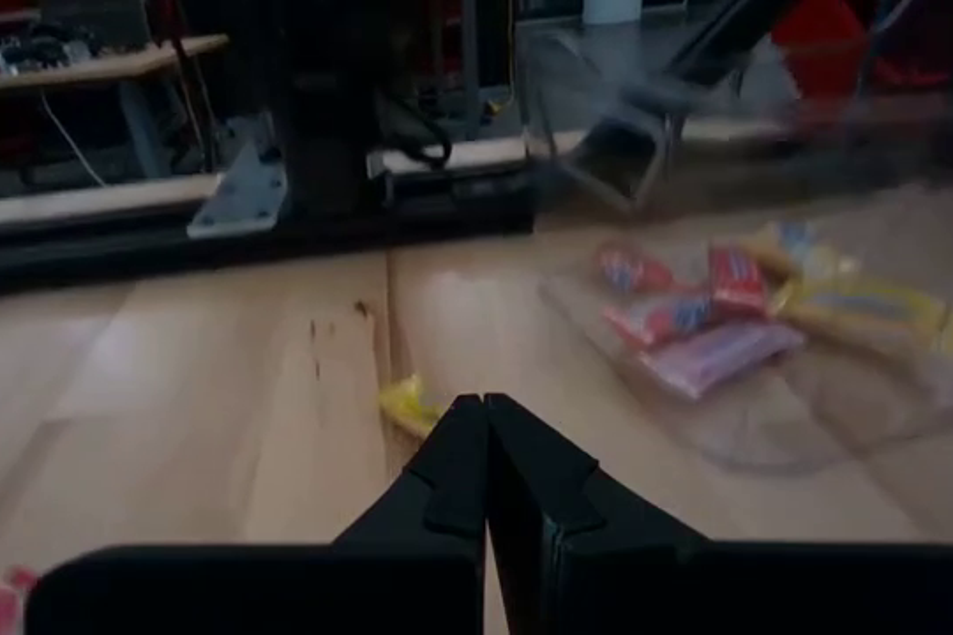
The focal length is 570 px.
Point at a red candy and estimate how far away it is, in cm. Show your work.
Position in the image: (738, 283)
Edges: (710, 282), (765, 282)
Size in pixels = 765 - 710 = 55 px
Real size ≈ 2.1 cm
Distance = focal length · real size / size in pixels = 570 · 2.1 / 55 = 21.8 cm
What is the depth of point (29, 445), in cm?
21.2
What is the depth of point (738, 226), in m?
0.30
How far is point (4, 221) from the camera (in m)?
0.37
